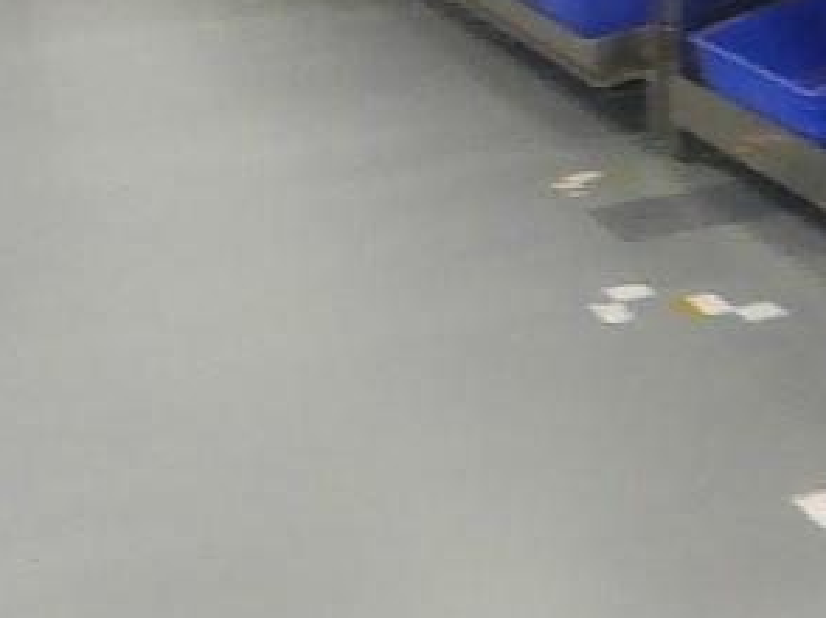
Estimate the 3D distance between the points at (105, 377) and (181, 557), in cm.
48.9
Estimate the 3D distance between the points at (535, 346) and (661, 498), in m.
0.434
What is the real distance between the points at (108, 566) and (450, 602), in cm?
41.7
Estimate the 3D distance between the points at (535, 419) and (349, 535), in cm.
35.3
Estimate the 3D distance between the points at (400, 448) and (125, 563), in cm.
38.5
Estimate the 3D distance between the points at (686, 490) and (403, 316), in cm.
65.6
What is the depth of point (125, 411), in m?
1.977
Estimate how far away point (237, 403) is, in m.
1.989
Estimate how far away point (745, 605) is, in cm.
154.1
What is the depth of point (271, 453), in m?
1.841
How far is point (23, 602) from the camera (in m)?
1.558
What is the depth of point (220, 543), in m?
1.679
